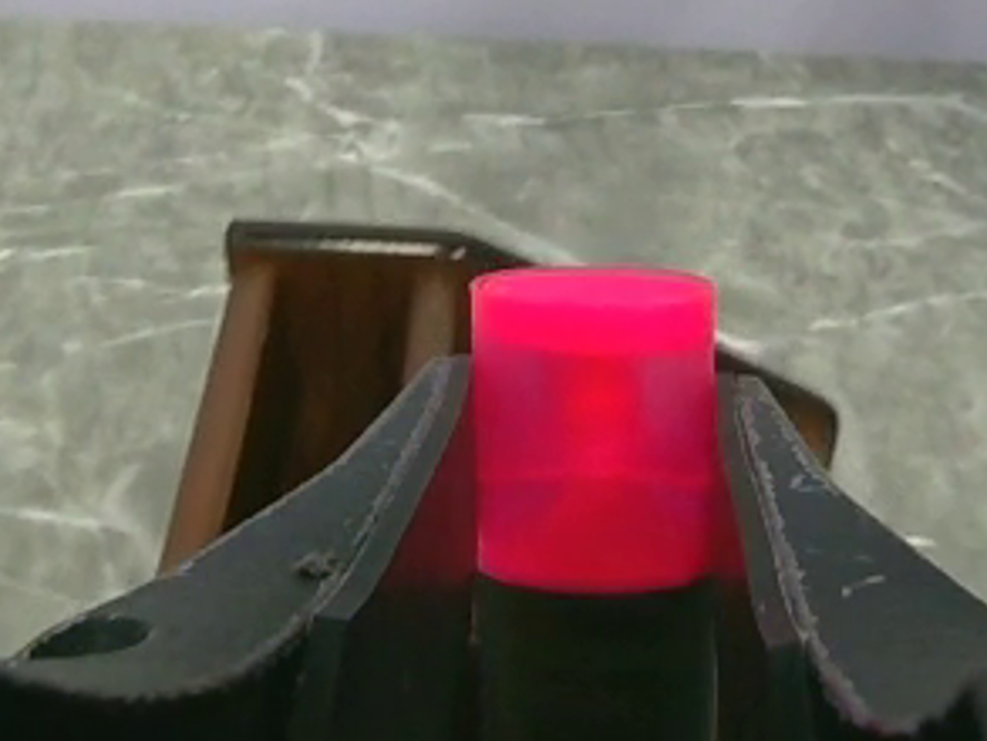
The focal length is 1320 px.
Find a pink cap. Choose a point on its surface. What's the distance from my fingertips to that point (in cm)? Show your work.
Where the fingertips would meet: pixel (606, 401), depth ~ 14.9 cm
Pink cap: pixel (591, 362), depth ~ 13.3 cm
Ahead = object depth - fingertip depth = 13.3 - 14.9 = -1.6 cm
Right of the fingertips ~ -0.1 cm
Down from the fingertips ~ -0.6 cm
Distance = sqrt(ahead**2 + right**2 + down**2) = sqrt((-1.6)**2 + (-0.1)**2 + (-0.6)**2) = 1.7 cm
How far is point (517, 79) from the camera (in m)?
0.544
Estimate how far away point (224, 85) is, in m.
0.521
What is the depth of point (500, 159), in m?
0.502
